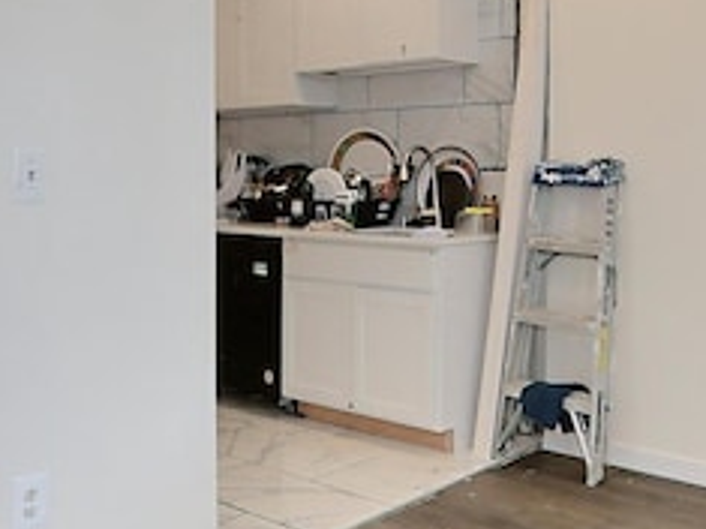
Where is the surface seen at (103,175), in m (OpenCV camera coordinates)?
(-0.56, -0.20, 2.07)

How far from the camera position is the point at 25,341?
1.97m

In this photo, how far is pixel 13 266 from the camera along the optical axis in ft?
6.33

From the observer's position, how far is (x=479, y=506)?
308 centimetres

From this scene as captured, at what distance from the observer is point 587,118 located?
3.45 m

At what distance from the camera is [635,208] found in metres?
3.35

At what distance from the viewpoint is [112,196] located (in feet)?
6.86

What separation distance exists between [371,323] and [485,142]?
95 cm

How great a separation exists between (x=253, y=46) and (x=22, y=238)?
8.82ft

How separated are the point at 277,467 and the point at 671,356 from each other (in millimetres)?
1481

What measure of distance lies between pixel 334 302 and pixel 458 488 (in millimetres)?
943

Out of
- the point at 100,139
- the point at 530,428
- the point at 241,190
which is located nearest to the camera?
the point at 100,139

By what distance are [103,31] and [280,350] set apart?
2.22m

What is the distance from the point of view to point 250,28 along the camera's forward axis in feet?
14.5

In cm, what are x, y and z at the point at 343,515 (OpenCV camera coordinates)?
(-2, 78, 298)

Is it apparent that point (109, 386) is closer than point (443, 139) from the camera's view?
Yes

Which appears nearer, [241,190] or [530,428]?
[530,428]

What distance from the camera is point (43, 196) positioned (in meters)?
1.97

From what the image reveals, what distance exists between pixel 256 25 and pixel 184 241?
240cm

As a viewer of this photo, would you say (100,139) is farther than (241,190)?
No

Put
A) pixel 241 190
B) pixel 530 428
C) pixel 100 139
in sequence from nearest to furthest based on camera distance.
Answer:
1. pixel 100 139
2. pixel 530 428
3. pixel 241 190

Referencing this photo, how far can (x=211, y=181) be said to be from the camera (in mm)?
2286

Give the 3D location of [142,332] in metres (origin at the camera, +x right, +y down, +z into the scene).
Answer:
(-0.49, 0.15, 2.19)
